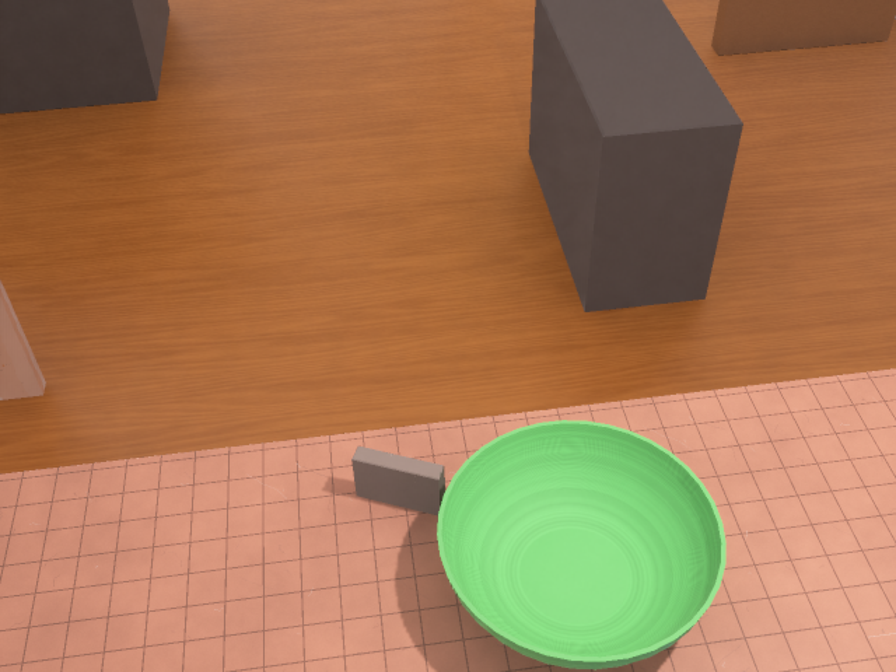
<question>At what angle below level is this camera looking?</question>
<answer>44 degrees.</answer>
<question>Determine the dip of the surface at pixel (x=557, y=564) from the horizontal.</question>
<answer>0 degrees.</answer>
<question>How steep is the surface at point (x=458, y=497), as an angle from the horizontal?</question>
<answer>72 degrees.</answer>
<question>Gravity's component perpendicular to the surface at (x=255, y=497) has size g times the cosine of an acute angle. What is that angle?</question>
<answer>0 degrees.</answer>
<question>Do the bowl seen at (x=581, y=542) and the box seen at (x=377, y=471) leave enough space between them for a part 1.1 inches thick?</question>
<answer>No.</answer>
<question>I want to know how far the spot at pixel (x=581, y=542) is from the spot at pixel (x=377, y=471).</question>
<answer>6.0 inches.</answer>
